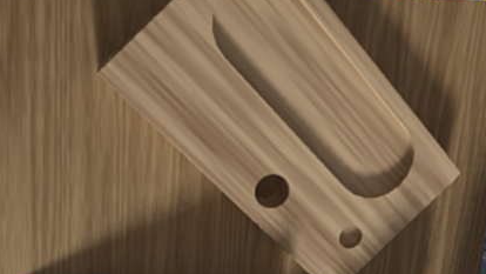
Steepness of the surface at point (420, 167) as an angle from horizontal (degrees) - 0°
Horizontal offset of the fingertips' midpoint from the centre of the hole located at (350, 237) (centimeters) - 12 cm
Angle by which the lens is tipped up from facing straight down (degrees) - 18°
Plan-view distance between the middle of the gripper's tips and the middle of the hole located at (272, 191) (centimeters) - 7 cm
